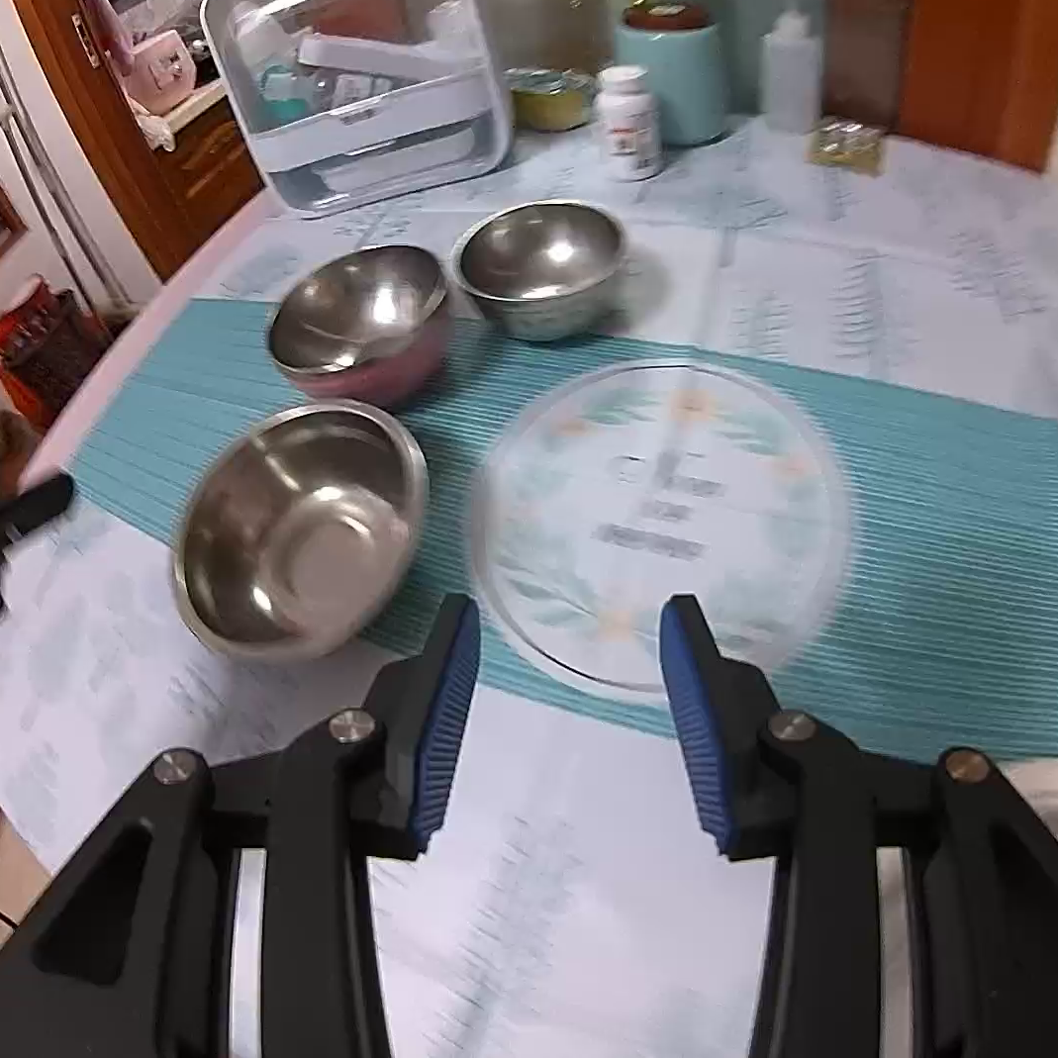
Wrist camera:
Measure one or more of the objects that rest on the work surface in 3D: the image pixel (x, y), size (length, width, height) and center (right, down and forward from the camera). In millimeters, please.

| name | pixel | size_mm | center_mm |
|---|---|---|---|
| stainless steel bowl | [303, 529] | [150, 141, 48] | [-118, 8, 310] |

